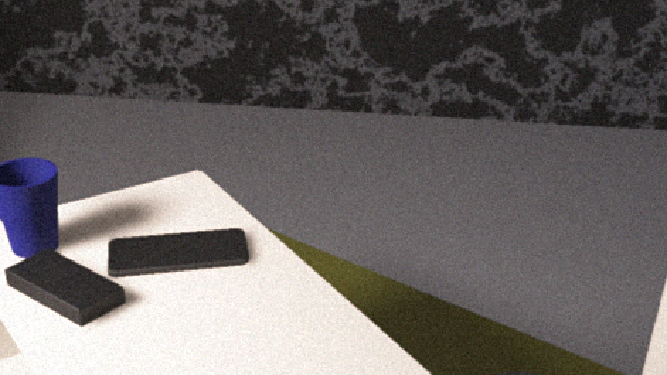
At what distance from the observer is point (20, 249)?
3.463ft

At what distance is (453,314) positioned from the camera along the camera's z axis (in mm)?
1573

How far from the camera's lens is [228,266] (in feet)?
3.424

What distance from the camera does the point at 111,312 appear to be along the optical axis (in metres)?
0.976

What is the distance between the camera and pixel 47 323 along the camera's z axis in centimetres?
96.0
